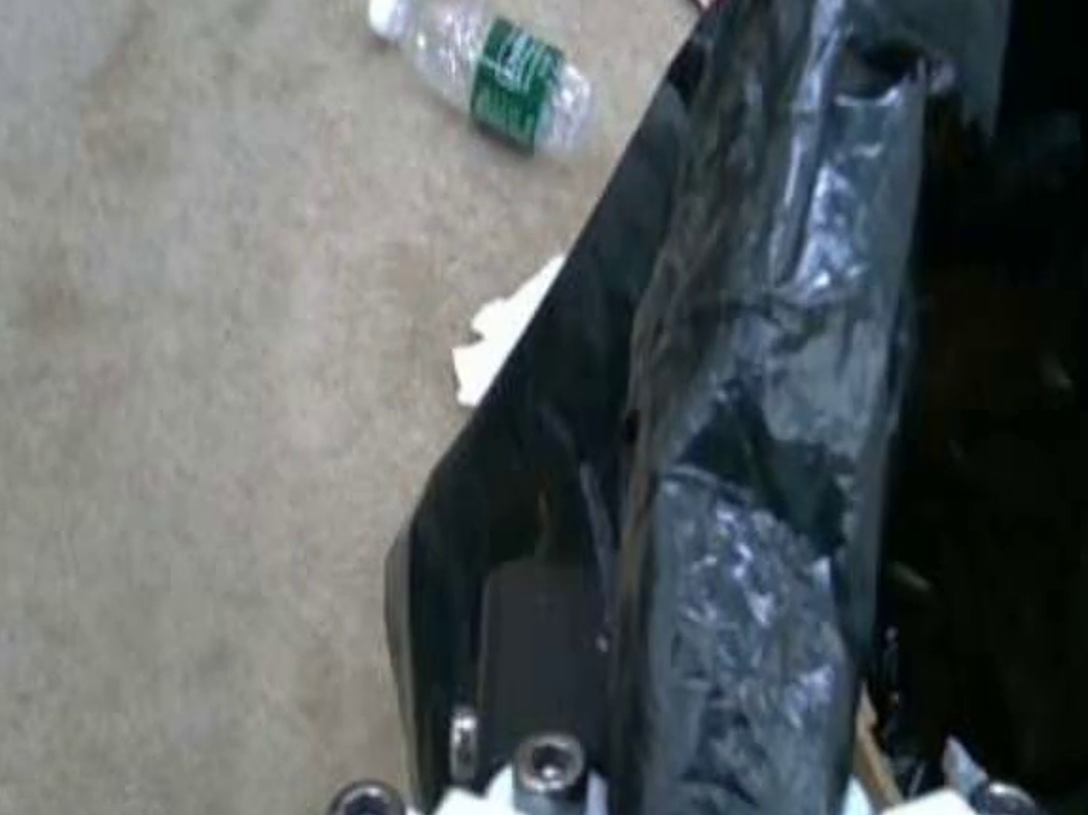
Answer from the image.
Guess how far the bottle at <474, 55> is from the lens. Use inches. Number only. 26.5
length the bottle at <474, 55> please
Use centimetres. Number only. 17.1
